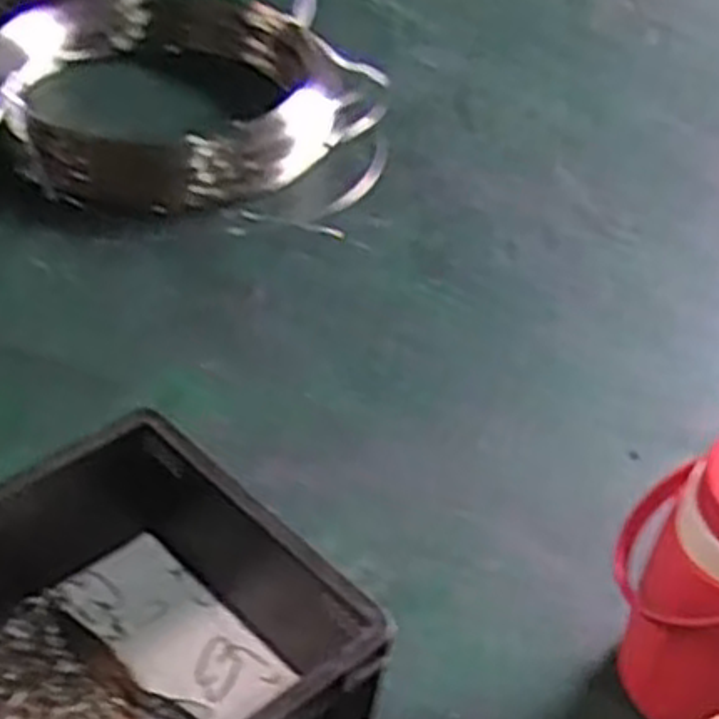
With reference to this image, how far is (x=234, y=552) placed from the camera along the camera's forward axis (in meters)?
0.78

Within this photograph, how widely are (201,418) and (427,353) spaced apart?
0.22 metres

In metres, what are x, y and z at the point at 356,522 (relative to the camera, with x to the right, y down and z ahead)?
(-0.002, 0.124, 0.841)

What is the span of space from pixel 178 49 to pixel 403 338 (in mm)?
565

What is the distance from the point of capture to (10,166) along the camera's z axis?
1.12 meters

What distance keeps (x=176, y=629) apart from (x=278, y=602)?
0.07m

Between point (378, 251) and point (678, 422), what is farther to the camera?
point (378, 251)

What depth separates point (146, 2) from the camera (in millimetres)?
1380

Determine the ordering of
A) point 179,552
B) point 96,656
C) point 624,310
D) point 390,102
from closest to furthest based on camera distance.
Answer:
point 96,656, point 179,552, point 624,310, point 390,102

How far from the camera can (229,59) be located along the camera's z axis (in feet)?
4.51

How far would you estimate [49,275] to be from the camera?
106.7cm

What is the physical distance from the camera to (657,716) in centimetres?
70.1

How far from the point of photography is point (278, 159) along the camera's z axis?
47.21 inches

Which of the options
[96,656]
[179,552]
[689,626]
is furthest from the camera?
[179,552]

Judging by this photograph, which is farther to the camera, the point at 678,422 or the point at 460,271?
the point at 460,271

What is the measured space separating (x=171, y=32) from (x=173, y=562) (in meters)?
0.81

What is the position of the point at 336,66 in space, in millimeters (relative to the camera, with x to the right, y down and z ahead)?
(-26, -337, 1312)

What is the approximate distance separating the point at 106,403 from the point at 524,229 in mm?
488

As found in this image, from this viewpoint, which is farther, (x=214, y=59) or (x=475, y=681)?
(x=214, y=59)

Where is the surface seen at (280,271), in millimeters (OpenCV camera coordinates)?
(-78, -85, 1100)

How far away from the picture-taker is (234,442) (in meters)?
0.90

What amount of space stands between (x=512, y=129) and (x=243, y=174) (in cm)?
34.5

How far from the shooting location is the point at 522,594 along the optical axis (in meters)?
0.81
